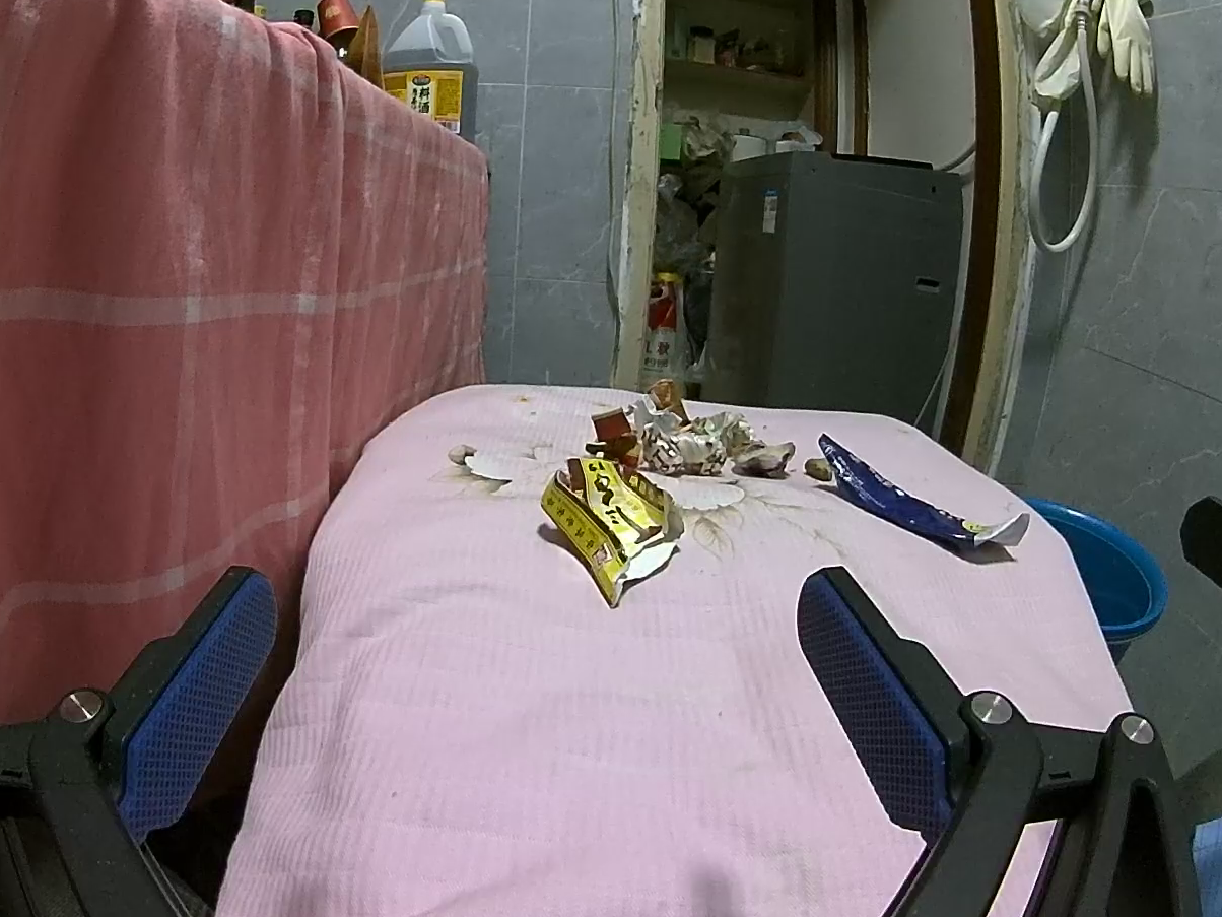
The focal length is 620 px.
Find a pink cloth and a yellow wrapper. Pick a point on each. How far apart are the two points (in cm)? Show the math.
Pink cloth: pixel (83, 270), depth ≈ 14.9 cm
Yellow wrapper: pixel (619, 523), depth ≈ 29.3 cm
Difference across the image ≈ 20.3 cm
Depth difference = 29.3 - 14.9 = 14.4 cm
Straight-line distance = √(difference across the image² + depth difference²) = √(20.3² + 14.4²) = 24.9 cm
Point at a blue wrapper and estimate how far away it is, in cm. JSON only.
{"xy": [862, 486], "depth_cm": 33.2}
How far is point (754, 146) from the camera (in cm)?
198.5
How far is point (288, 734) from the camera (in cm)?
18.5
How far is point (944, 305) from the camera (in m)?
1.248
